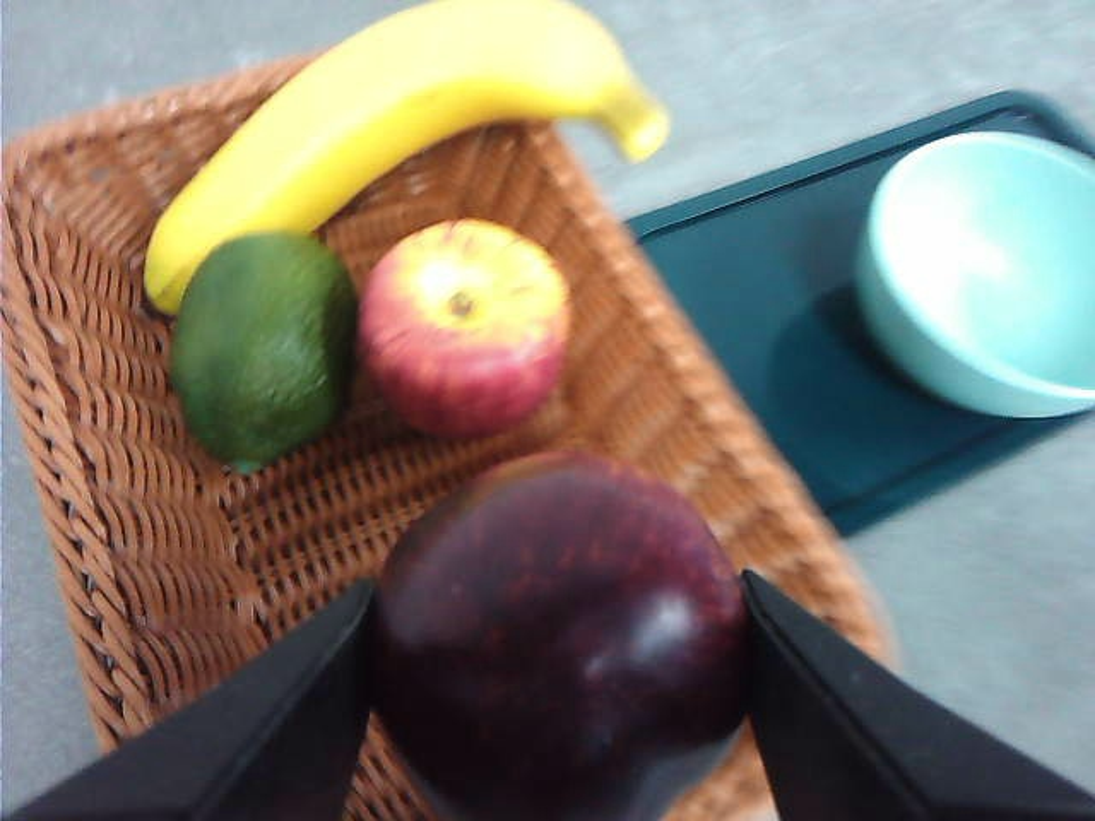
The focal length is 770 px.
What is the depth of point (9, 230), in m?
0.26
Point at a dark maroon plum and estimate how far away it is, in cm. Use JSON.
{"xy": [560, 631], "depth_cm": 9.8}
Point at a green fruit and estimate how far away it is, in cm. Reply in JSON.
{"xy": [262, 348], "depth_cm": 24.2}
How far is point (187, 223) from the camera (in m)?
0.28
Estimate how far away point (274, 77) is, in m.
0.30
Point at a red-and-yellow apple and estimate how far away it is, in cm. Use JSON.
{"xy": [466, 327], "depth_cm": 23.9}
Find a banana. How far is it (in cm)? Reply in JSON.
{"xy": [396, 120], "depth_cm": 26.6}
